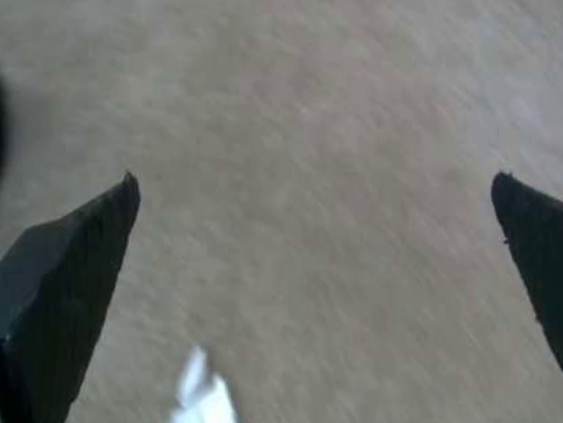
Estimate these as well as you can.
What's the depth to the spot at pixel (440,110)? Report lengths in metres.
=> 0.332 metres
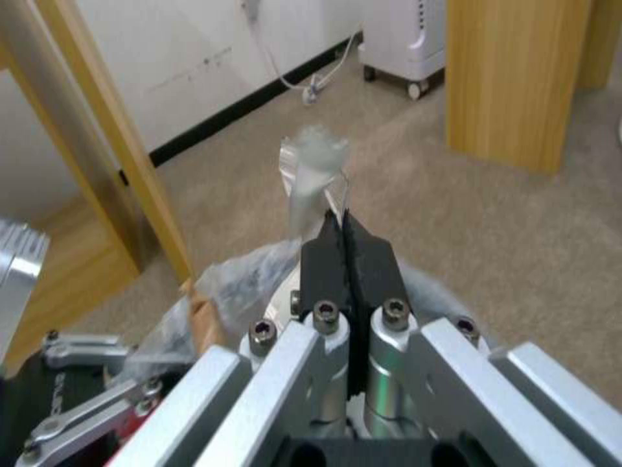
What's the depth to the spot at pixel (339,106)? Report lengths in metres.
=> 1.126 metres
